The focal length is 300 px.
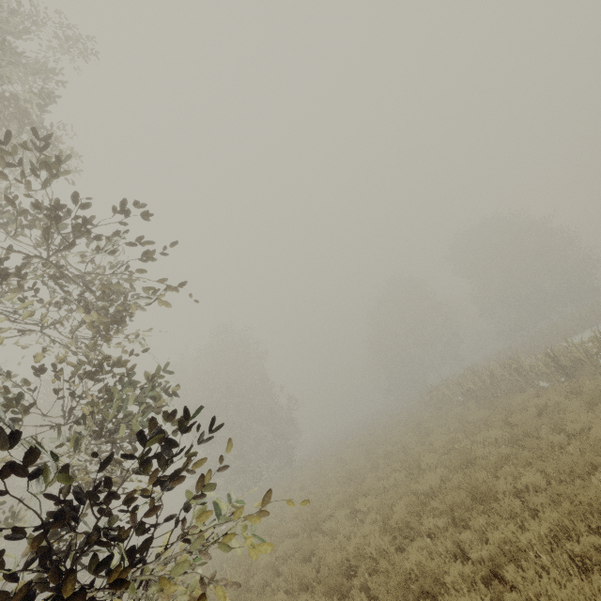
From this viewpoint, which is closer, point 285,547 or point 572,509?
point 572,509

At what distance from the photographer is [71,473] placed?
15.1 ft

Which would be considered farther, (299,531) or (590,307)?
(590,307)

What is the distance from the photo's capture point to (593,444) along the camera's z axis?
21.1 ft

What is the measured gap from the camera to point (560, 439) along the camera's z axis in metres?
7.46

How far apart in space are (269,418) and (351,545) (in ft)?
79.1

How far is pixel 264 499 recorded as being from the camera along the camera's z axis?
3146mm

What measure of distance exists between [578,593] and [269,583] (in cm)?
730

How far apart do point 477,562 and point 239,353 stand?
106 feet

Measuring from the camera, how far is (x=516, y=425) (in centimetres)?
1005

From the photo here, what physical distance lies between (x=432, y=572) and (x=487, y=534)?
121 cm

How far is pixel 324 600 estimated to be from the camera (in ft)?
18.3

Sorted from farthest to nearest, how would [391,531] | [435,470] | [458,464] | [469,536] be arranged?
[435,470] > [458,464] > [391,531] > [469,536]

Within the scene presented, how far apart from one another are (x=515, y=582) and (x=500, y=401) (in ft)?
40.1

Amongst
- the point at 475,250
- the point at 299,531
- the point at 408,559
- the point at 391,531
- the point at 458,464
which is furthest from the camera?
the point at 475,250

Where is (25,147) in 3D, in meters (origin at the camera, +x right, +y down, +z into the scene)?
(-3.29, -1.83, 3.60)

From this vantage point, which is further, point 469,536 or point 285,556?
point 285,556

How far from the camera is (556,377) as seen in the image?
43.8ft

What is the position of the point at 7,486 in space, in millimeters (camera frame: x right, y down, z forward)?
(-16138, 10284, 16578)
